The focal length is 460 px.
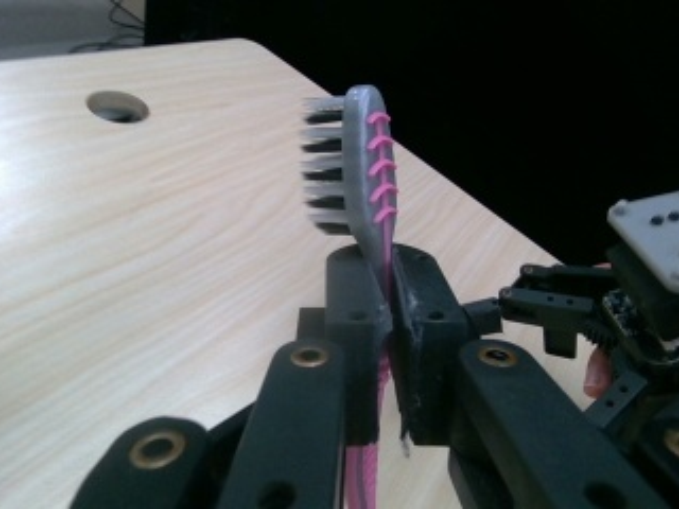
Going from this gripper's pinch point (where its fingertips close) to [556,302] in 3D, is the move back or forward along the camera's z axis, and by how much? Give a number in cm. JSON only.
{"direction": "forward", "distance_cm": 13.8}

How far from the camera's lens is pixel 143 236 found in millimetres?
309

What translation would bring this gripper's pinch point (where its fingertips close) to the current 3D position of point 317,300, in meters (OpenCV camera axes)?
(-0.024, 0.025, 0.216)

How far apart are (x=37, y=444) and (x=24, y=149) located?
21.6cm

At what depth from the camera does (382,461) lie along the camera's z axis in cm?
26.3

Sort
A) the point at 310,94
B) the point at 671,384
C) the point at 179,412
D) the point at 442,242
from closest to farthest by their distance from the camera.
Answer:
the point at 671,384, the point at 179,412, the point at 442,242, the point at 310,94

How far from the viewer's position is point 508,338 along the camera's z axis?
0.38 metres

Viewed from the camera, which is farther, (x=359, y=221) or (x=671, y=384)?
(x=671, y=384)

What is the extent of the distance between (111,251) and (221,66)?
0.30 m

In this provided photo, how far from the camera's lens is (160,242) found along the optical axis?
311 millimetres

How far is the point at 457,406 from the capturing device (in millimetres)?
78

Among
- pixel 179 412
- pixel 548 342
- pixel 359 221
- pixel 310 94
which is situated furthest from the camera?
pixel 310 94

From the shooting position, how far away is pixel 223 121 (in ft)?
1.44

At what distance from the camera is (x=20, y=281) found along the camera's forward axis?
25.4 cm

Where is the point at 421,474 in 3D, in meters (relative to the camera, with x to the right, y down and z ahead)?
(0.047, 0.128, 0.268)

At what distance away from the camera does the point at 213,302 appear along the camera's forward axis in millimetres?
294

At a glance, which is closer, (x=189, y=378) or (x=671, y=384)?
(x=671, y=384)

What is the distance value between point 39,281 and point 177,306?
77 millimetres

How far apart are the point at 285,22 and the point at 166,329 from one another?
3.703ft

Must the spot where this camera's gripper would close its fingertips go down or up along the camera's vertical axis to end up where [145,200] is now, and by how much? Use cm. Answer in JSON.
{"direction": "up", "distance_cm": 4.7}

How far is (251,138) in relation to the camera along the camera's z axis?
43.6 cm

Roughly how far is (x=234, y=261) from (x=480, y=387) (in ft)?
0.90

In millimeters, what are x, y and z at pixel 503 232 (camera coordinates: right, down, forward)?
(178, -24, 502)

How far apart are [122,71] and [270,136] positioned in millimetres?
153

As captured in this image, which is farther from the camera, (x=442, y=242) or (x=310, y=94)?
(x=310, y=94)

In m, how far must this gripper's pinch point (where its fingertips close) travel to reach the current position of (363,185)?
0.03

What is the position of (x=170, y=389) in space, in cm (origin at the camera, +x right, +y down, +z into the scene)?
(-9.1, 7.2, 24.6)
